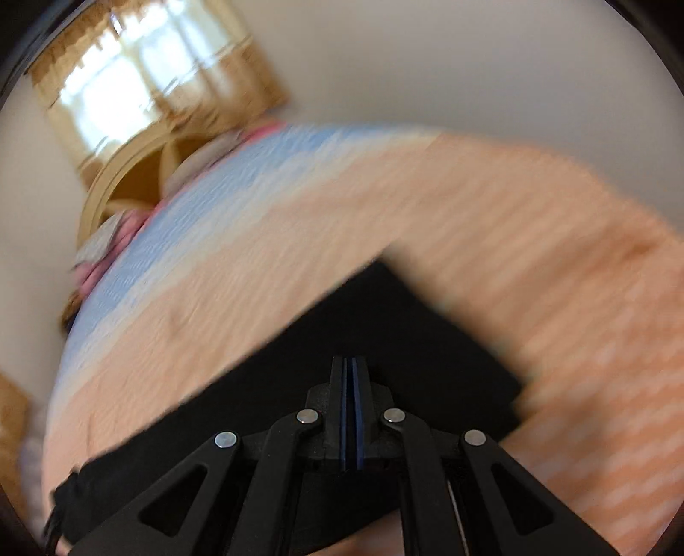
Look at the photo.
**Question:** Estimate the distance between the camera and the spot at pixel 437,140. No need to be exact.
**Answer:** roughly 35cm

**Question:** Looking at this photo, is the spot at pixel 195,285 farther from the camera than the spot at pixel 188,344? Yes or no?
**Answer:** yes

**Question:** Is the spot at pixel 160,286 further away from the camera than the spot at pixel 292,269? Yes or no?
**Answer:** yes

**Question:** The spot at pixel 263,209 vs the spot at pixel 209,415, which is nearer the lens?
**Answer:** the spot at pixel 209,415

